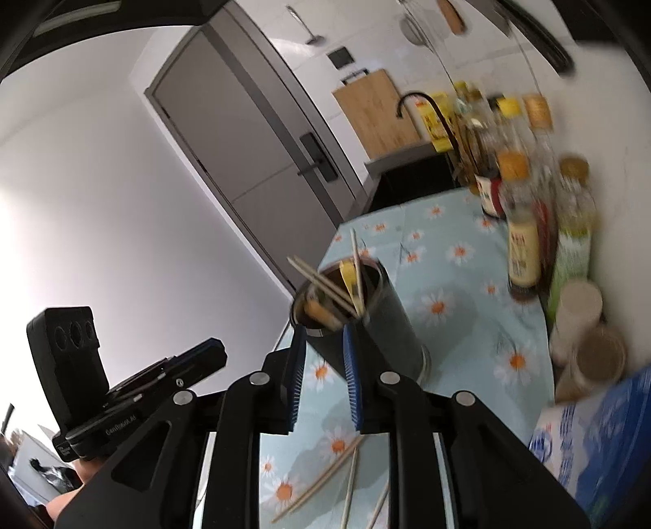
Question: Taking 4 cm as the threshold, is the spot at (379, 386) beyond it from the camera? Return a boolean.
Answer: True

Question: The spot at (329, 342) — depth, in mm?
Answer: Approximately 214 mm.

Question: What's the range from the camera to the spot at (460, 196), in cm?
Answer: Depth: 55.2 cm.

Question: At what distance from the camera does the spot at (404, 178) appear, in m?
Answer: I'd estimate 0.999 m.

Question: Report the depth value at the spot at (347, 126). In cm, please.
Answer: About 100.8 cm from the camera.

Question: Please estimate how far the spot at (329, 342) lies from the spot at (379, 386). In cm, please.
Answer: It's about 14.7 cm.

